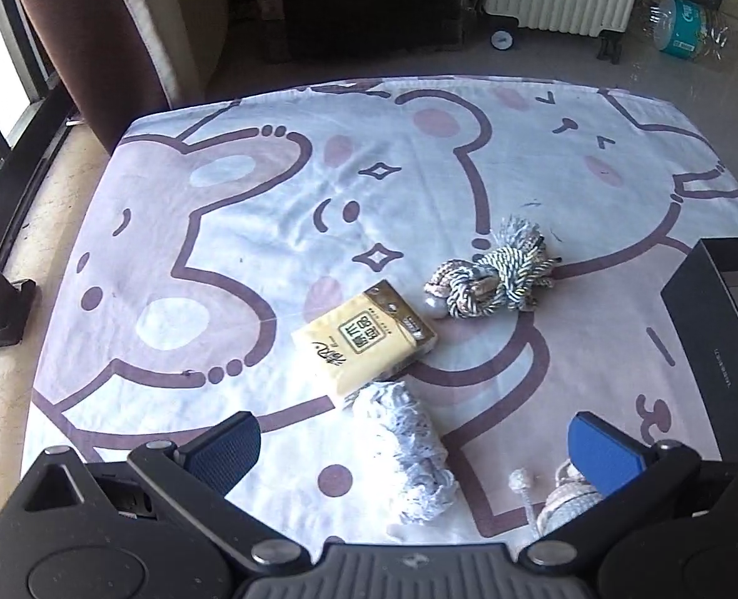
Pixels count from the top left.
Depth estimate for the tissue pack near (364, 344), please. [inches] Just the number.
=> 11
Estimate depth: the spot at pixel (349, 355). [inches] Just the number.
=> 11
How far are the spot at pixel (482, 234) and the tissue pack near (364, 344) from each other in inches? Just the number.
=> 6
how much further is the spot at pixel (482, 234) than the spot at pixel (299, 443) from the cam
[inches] Just the number.
=> 3
From the camera's point of view, which is nearer: the spot at pixel (650, 161) or the spot at pixel (209, 12)?
=> spot at pixel (650, 161)
